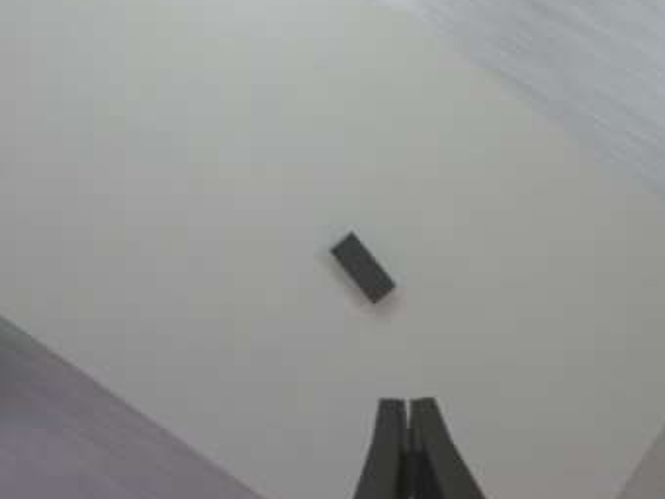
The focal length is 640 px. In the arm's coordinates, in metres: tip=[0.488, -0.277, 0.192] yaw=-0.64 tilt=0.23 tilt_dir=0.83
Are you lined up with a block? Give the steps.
Block: at (362, 267)
Where the gripper would land: (371, 276)
Offset right in the image ≈ -0.005 m
Offset up in the image ≈ 0.007 m
Image right, in the arm's axes = (cos(yaw), sin(yaw)) = (cos(-0.64), sin(-0.64)) = (0.802, -0.597)
Image up, in the arm's axes = (-sin(yaw), cos(yaw)) = (0.597, 0.802)
Move = offset right × image right + offset up × image up = -0.005 × (0.802, -0.597) + 0.007 × (0.597, 0.802) = (0.000, 0.009) m
Target = tip + move = (0.488, -0.277) + (0.000, 0.009) = (0.488, -0.268) m
Length of the move = √(0.000² + 0.009²) = 0.009 m
Lined up (within 0.02 m)? 0.009 < 0.02, so yes
